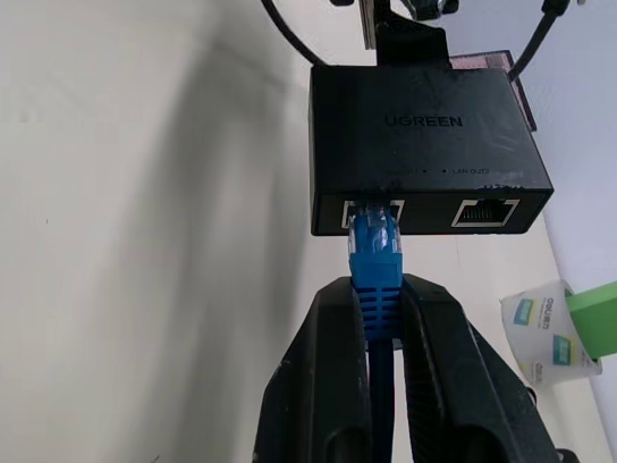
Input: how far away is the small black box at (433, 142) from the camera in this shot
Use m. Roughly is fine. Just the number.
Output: 0.12
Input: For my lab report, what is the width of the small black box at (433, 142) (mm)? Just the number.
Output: 60
